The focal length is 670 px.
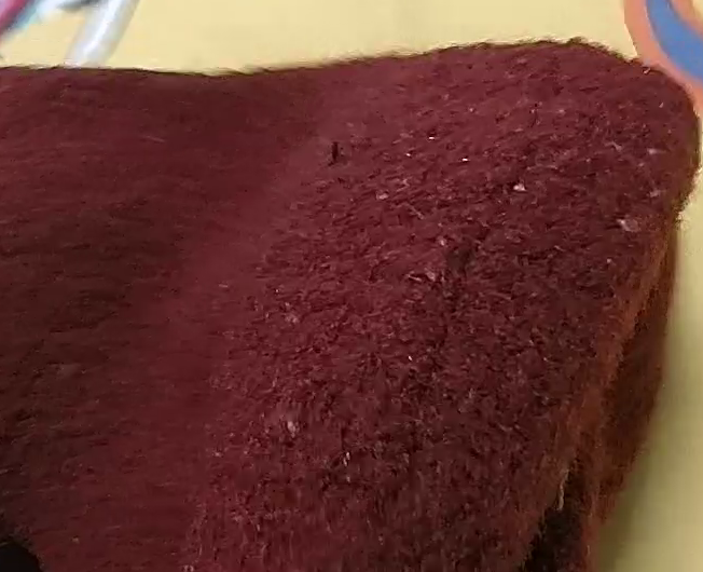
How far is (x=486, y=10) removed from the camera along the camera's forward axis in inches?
9.90

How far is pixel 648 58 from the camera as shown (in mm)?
210

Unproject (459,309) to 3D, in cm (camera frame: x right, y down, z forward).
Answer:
(1.4, 0.3, 8.5)

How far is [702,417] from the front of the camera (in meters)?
0.153

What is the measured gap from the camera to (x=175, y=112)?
7.69 inches

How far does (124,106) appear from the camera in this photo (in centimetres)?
19.8

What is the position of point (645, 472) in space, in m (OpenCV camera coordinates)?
(0.074, 0.045, 0.152)

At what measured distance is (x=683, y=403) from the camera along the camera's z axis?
157mm

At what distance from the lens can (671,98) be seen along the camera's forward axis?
115 mm

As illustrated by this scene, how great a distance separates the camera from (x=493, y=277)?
87mm

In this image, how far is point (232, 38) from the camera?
0.312 meters

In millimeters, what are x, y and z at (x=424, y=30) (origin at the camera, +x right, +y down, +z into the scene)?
(27, -105, 258)
